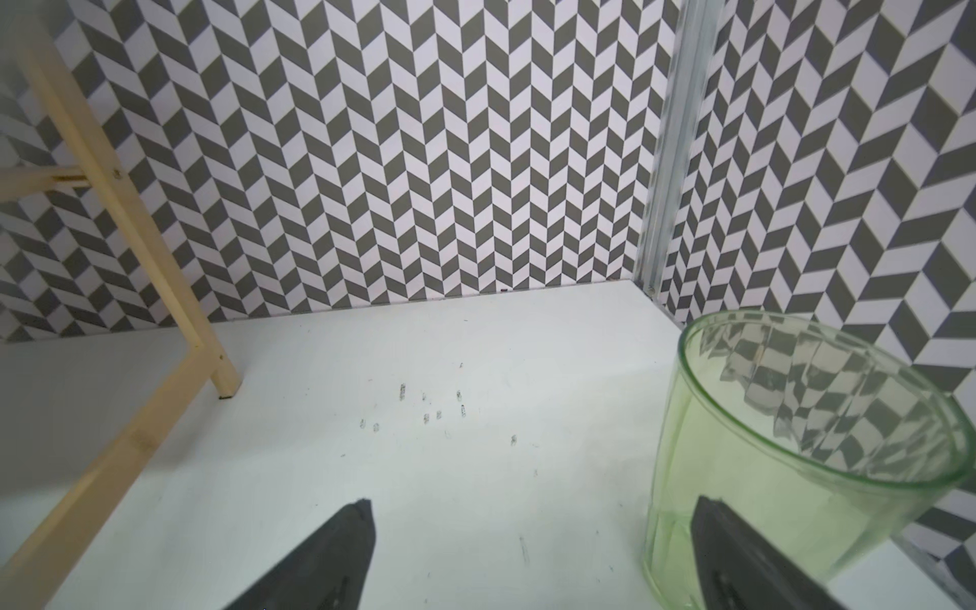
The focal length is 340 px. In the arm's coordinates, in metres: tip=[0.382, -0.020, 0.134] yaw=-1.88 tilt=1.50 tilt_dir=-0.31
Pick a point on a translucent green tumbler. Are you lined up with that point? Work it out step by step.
Translucent green tumbler: pixel (791, 464)
Spot straight below the gripper: below the picture
Offset right in the picture ≈ 0.078 m
Offset up in the picture ≈ 0.009 m
Picture right, in the arm's axes = (cos(yaw), sin(yaw)) = (cos(-1.88), sin(-1.88)) = (-0.304, -0.953)
Picture up, in the arm's axes = (-sin(yaw), cos(yaw)) = (0.953, -0.304)
Move = offset right · picture right + offset up · picture up = 0.078 · (-0.304, -0.953) + 0.009 · (0.953, -0.304) = (-0.015, -0.077) m
Target = tip + move = (0.382, -0.020) + (-0.015, -0.077) = (0.367, -0.097) m
Distance to move = √((-0.015)² + (-0.077)²) = 0.078 m
Lined up (within 0.02 m)? 0.078 ≥ 0.02, so no
